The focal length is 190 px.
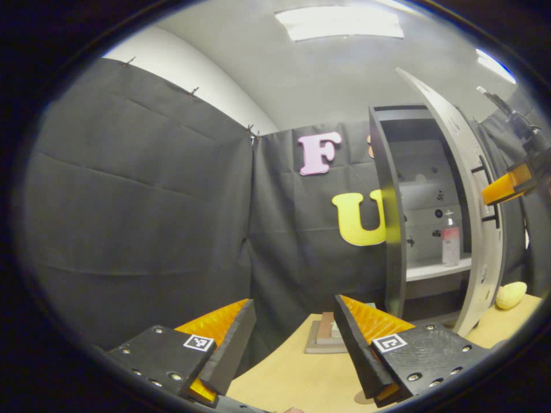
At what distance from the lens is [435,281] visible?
49.9 centimetres

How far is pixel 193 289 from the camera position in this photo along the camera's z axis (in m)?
0.687

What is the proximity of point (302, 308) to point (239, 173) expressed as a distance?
3.299 ft

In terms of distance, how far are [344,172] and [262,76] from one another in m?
1.736

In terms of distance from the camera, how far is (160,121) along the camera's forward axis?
63.9 centimetres

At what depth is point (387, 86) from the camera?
1.451 m

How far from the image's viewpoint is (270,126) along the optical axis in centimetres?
251.8

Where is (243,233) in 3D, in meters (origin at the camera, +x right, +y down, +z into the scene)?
(-0.191, 0.182, 1.066)

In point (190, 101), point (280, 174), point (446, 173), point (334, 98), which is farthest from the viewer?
point (334, 98)

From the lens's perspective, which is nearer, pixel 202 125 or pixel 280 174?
pixel 202 125

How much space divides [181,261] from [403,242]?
0.822 metres

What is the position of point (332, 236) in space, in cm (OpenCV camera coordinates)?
(29.3, 17.9, 91.0)

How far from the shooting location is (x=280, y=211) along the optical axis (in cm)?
106.4

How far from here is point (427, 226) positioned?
58.7cm

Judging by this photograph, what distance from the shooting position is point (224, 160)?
1.045m

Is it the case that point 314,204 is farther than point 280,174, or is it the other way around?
point 280,174

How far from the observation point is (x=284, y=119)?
8.504 ft

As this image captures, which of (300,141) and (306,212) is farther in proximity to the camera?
(300,141)

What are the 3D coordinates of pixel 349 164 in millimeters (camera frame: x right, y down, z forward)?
(430, -286, 992)

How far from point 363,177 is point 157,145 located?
3.475 ft

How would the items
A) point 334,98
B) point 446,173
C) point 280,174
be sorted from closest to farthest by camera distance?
point 446,173, point 280,174, point 334,98

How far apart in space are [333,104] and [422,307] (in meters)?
2.651

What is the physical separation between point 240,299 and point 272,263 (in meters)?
0.308
